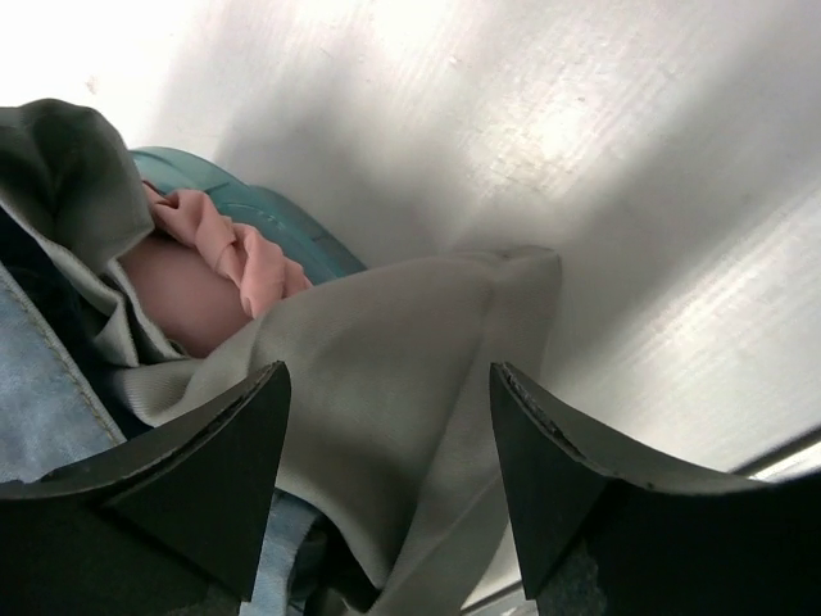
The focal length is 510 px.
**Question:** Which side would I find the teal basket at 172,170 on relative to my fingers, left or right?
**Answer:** left

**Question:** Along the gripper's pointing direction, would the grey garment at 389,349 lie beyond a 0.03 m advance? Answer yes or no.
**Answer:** no

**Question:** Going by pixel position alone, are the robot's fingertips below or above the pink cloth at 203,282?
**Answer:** below

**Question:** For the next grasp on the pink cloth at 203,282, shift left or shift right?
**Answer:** left

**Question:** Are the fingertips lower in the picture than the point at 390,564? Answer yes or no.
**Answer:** no

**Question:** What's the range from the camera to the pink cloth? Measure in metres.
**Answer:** about 0.184 m

